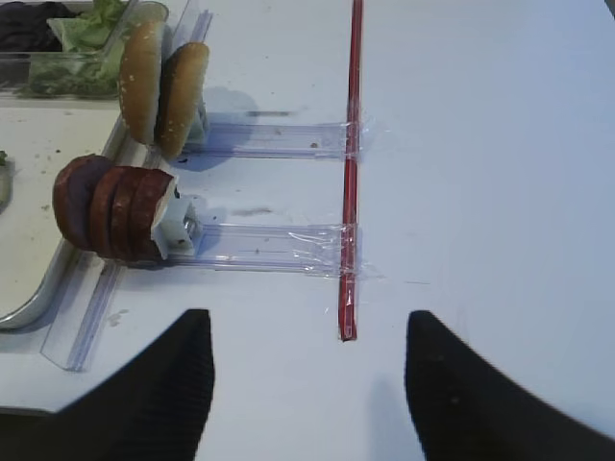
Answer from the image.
Question: how much left or right till im lined up with the patties near (x=111, y=210)
Answer: left by 123 millimetres

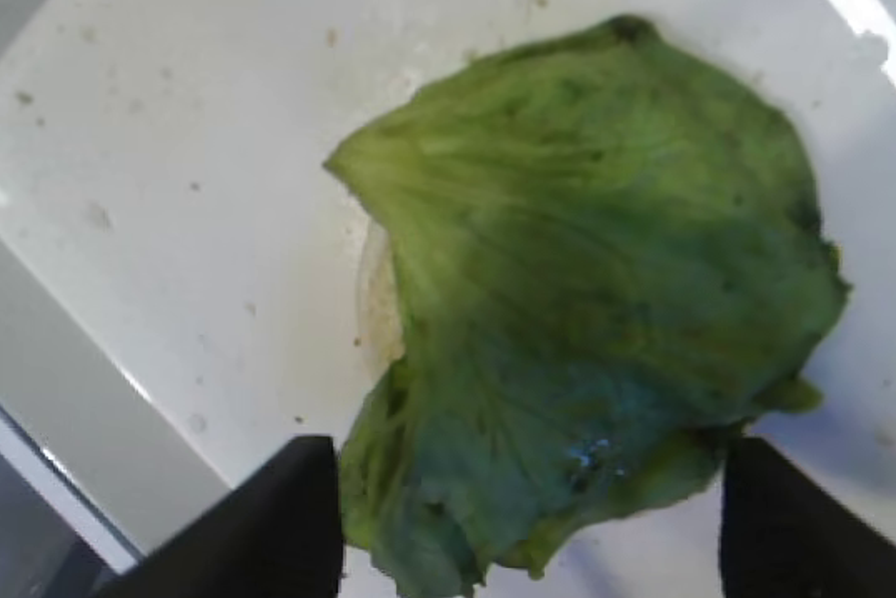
Question: how much left or right till im lined up with the bun near (x=380, y=300)
Answer: left by 33 millimetres

